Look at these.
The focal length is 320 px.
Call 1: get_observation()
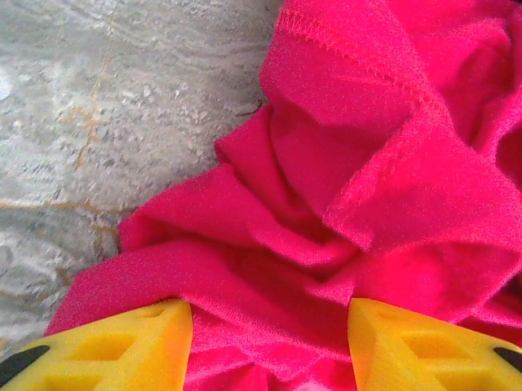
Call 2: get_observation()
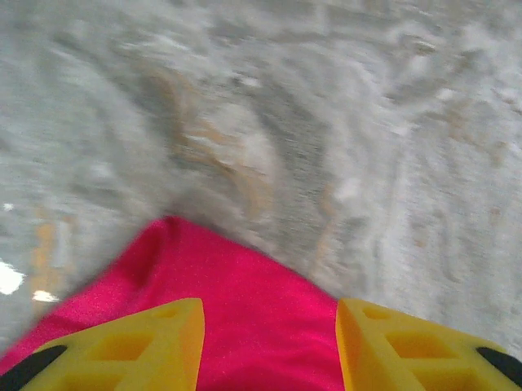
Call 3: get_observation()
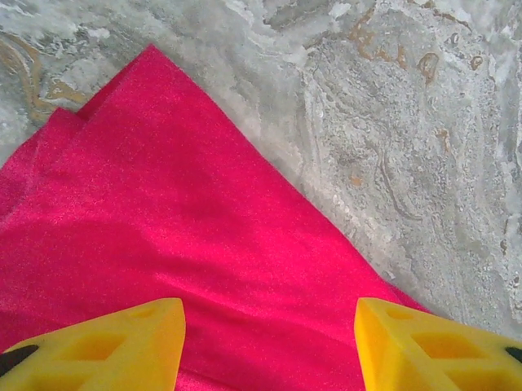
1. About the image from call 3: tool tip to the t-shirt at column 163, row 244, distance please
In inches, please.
roughly 2.8 in
